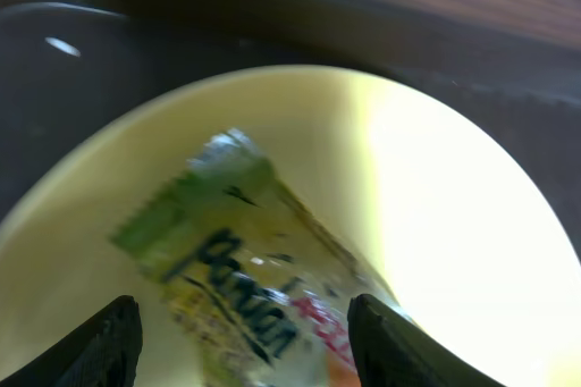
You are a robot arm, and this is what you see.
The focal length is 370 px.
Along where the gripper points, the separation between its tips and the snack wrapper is 0.4 inches.
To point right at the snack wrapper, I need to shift 0.2 inches right and 0.1 inches up.
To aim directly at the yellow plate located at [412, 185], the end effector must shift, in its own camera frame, up.
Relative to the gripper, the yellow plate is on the right.
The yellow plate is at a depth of 4.6 inches.
